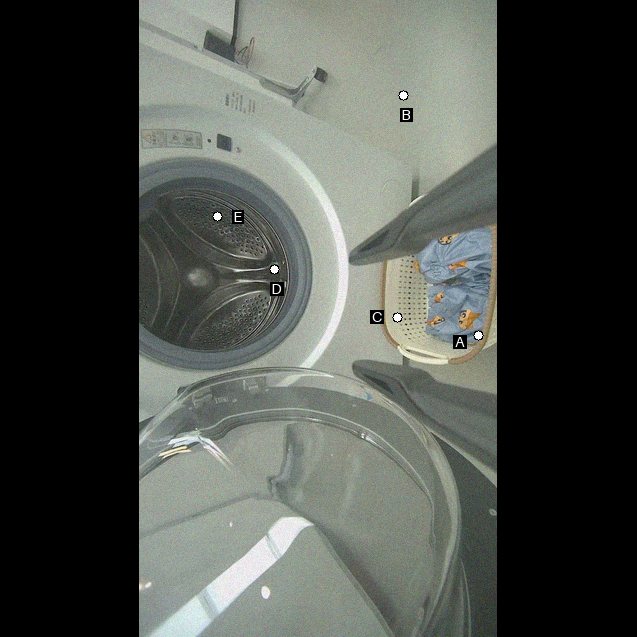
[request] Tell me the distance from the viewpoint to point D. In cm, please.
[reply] 47.7
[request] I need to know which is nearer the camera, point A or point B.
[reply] point A
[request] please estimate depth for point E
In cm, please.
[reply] 41.2
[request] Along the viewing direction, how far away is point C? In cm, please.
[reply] 55.5
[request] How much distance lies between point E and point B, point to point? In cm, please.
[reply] 64.1
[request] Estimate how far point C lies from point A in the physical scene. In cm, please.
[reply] 16.4
